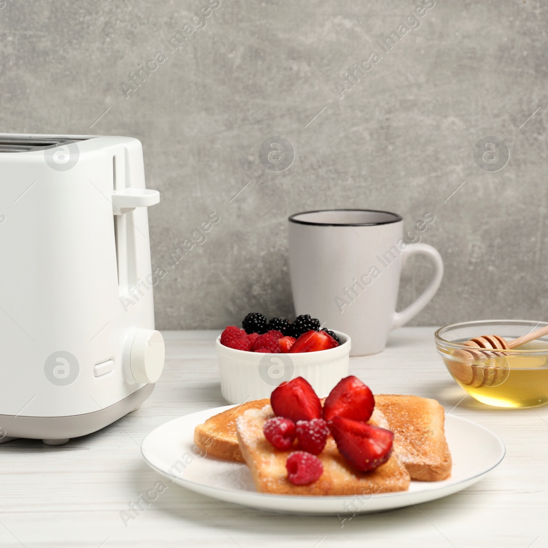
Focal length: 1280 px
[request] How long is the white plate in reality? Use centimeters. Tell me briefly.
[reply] The real-world length of the white plate comes to approximately 19.9cm.
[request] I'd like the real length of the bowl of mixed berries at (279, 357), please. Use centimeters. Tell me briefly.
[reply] The length of the bowl of mixed berries at (279, 357) is about 9.1cm.
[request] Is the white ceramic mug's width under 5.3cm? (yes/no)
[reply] no
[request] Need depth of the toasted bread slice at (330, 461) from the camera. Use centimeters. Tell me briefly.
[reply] Relative to the camera, the toasted bread slice at (330, 461) sits at a depth of 71.1cm.
